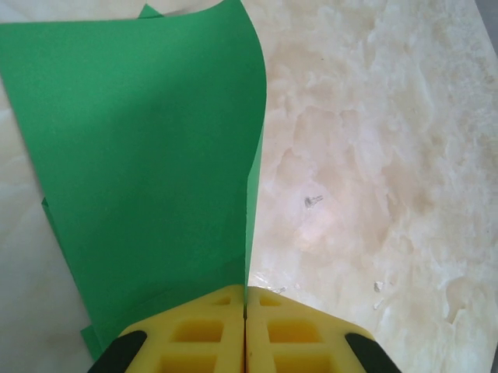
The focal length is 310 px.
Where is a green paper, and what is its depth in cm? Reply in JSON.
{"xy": [138, 112], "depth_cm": 12.0}
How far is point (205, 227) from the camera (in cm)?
12.9
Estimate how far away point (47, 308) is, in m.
0.09
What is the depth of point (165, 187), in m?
0.12
